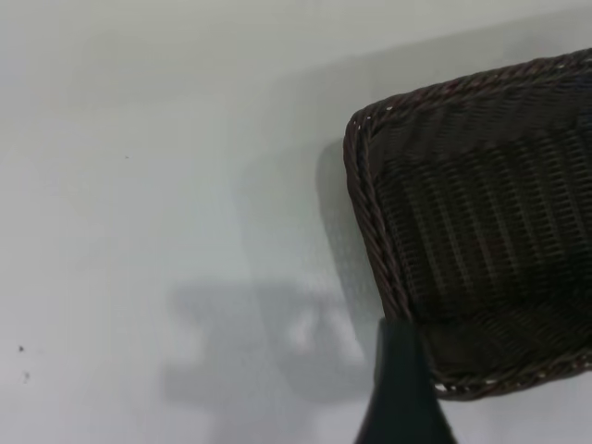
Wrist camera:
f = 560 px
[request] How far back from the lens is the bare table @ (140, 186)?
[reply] 45.1 centimeters.
